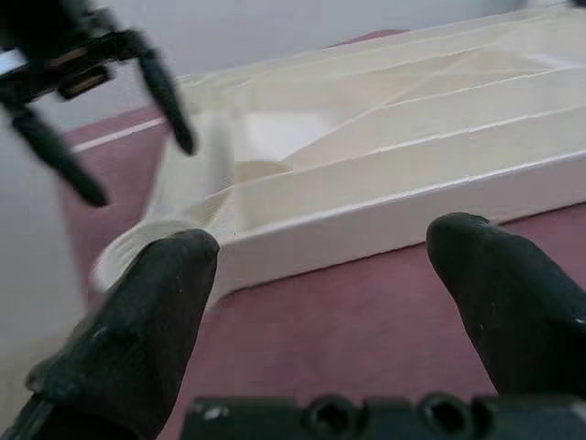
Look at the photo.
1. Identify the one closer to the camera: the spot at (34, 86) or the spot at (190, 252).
the spot at (190, 252)
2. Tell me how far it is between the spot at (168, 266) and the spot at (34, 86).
approx. 17.2 centimeters
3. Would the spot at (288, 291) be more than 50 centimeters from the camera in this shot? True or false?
false
